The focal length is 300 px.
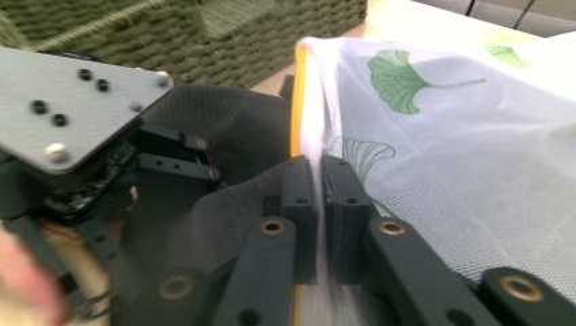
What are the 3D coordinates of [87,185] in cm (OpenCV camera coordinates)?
(-9.5, 1.1, 13.9)

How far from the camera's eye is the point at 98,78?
0.377ft

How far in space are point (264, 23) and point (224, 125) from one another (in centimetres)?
17.4

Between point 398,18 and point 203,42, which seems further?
point 398,18

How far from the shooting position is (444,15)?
39.8 cm

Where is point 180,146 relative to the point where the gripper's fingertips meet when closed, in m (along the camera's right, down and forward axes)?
(-0.073, -0.016, 0.063)

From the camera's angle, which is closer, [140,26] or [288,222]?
[288,222]

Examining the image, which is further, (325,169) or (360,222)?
(325,169)

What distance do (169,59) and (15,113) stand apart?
0.185 m

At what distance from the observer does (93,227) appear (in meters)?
0.139

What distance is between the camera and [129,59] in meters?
0.243

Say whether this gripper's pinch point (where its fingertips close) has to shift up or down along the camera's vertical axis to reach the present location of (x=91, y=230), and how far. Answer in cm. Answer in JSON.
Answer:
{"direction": "down", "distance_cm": 2.5}

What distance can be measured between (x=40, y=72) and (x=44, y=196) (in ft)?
0.192

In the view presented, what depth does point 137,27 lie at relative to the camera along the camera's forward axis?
0.768 feet

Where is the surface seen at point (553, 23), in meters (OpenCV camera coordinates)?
(1.025, -0.536, 1.134)

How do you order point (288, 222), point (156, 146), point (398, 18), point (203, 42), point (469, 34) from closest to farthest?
point (288, 222), point (156, 146), point (203, 42), point (469, 34), point (398, 18)

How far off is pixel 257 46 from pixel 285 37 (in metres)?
0.040

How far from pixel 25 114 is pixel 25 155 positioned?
0.048 feet

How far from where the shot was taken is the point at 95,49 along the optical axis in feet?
0.732

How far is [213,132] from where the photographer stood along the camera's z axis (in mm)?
185

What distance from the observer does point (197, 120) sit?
18.8 centimetres

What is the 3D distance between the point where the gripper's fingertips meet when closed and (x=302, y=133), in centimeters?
2.0

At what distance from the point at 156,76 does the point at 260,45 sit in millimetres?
211

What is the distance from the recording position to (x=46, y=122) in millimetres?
99

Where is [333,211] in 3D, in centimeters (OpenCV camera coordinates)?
(1.2, 1.3, 7.7)

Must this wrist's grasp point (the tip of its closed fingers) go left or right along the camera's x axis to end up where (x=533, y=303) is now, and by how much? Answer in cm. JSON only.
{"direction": "right", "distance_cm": 3.1}

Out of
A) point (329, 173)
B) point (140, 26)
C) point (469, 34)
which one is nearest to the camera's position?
point (329, 173)
